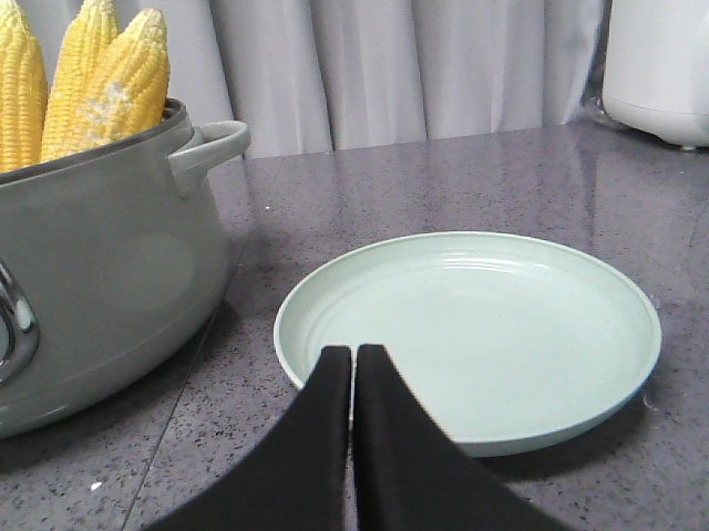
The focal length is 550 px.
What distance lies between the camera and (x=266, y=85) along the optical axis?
2.397ft

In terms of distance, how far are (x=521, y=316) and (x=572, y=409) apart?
0.080 metres

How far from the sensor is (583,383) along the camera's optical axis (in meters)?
0.264

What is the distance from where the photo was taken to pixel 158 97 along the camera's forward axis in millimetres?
344

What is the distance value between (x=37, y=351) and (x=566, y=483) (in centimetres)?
23.3

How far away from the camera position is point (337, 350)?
0.113 m

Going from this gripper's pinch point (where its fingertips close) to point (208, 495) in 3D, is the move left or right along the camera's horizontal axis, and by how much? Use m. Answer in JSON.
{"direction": "left", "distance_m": 0.017}

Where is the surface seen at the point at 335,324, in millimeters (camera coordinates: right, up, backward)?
(-12, -45, -333)

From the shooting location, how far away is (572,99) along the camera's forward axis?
72.7 centimetres

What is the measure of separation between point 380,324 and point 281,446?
25.7cm

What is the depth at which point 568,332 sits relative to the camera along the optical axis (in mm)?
301

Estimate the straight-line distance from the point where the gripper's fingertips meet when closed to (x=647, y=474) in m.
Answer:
0.171

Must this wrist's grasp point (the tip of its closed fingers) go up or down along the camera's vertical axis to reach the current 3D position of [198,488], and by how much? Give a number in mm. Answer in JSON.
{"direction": "down", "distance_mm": 75}

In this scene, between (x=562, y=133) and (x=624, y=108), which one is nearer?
(x=624, y=108)

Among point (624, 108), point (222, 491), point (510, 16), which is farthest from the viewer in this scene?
point (510, 16)

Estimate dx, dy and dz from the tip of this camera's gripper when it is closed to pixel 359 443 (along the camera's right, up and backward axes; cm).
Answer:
(0.1, -0.4, 2.2)

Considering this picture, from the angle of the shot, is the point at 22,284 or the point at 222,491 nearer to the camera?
the point at 222,491

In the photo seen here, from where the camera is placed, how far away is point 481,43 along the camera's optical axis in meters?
0.707

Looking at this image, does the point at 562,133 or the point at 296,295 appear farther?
the point at 562,133

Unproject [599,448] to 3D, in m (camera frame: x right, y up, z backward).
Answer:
(0.105, -0.086, -0.239)

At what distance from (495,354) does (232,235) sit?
29.7cm

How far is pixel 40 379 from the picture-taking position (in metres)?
0.253

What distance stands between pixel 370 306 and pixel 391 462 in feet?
0.903

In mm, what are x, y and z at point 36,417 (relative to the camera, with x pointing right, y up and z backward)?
(-151, -80, -264)

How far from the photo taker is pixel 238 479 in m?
0.069

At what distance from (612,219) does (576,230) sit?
0.116ft

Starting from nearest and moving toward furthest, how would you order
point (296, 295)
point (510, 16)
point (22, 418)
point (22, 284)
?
point (22, 284) < point (22, 418) < point (296, 295) < point (510, 16)
